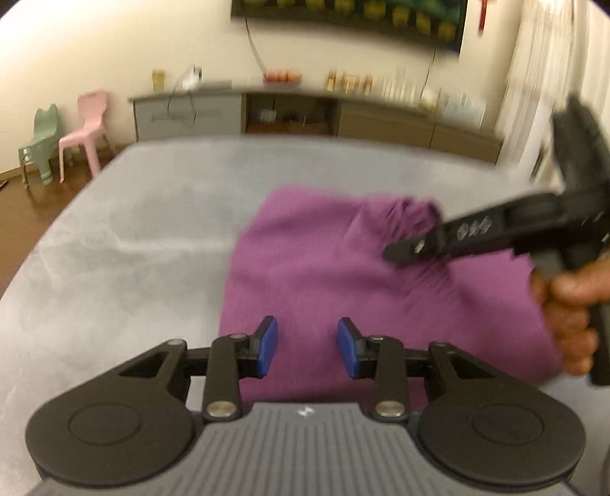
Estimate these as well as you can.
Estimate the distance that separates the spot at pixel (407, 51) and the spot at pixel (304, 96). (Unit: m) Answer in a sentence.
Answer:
The segment joining the spot at pixel (407, 51) and the spot at pixel (304, 96) has a length of 0.80 meters.
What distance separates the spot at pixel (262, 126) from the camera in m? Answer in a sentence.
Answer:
The range from the camera to the spot at pixel (262, 126) is 1.46 meters.
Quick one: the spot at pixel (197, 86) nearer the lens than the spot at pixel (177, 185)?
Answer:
No
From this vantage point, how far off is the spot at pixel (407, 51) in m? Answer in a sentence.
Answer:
The estimated depth of the spot at pixel (407, 51) from the camera is 1.43 meters.
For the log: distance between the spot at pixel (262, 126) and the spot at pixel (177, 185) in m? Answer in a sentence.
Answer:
The vector from the spot at pixel (262, 126) to the spot at pixel (177, 185) has a length of 1.35 meters.
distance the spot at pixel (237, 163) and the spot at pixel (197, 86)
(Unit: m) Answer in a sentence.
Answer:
From the spot at pixel (237, 163) to the spot at pixel (197, 86) it is 1.33 meters.
